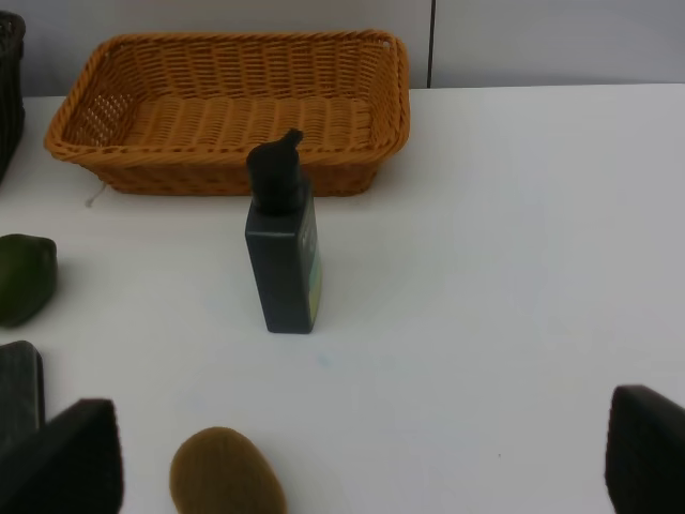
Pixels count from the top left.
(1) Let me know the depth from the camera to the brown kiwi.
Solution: 0.357 m
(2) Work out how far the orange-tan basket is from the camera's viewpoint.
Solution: 0.666 m
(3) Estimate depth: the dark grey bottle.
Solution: 0.387 m
